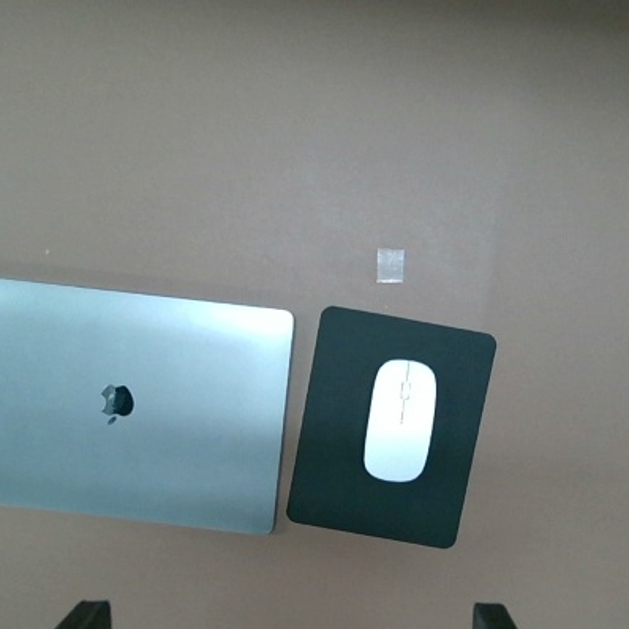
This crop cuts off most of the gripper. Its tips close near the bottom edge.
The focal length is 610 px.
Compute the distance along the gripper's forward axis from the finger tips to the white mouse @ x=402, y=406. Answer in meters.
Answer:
0.40 m
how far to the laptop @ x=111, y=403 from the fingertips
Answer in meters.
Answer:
0.44 m
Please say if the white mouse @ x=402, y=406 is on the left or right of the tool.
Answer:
right
